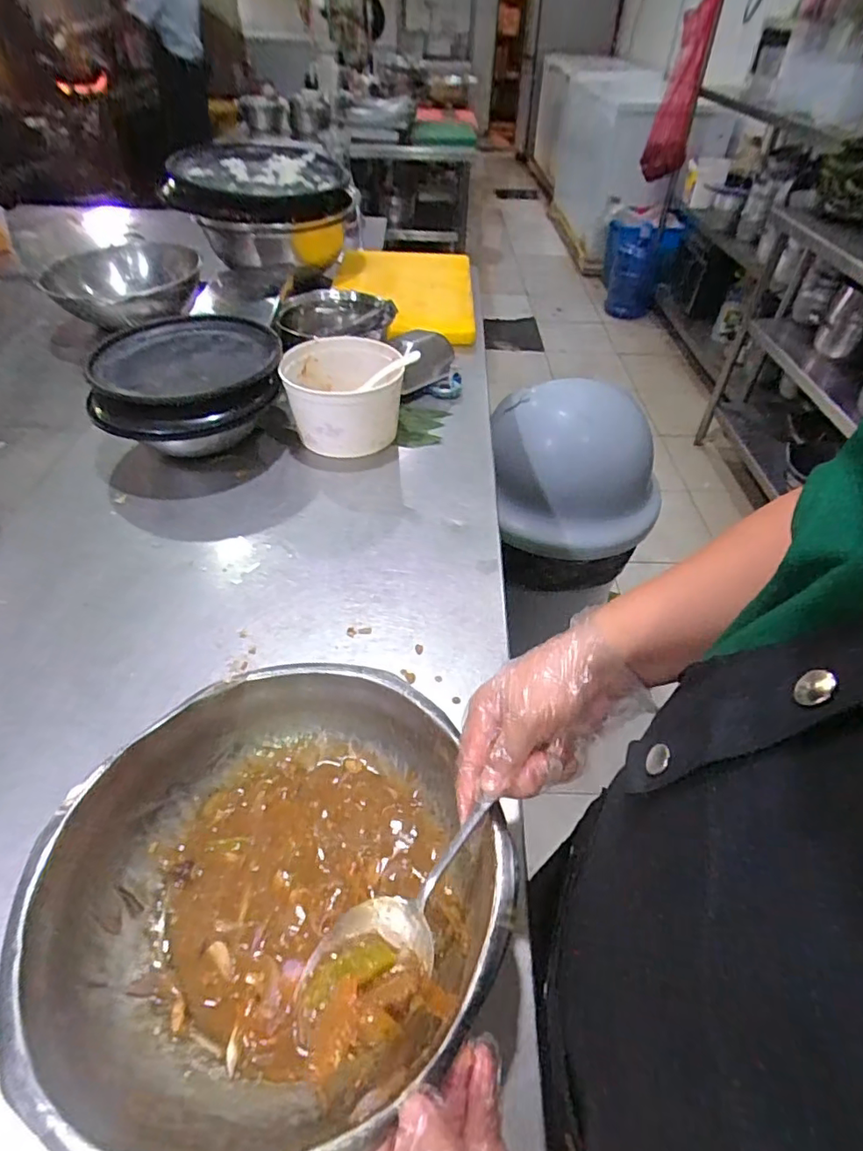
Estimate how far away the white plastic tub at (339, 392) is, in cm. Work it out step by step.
Edges: (278, 373), (403, 373)
Physical size ≈ 18.0 cm
Apparent size = 403 − 278 = 125 px
Focal length ≈ 560 px
Depth = focal length × physical size / apparent size = 560 × 18.0 / 125 = 80.6 cm
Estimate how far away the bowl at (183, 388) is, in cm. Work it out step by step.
Edges: (88, 386), (279, 386)
Physical size ≈ 27.5 cm
Apparent size = 279 − 88 = 191 px
Depth = focal length × physical size / apparent size = 560 × 27.5 / 191 = 80.6 cm
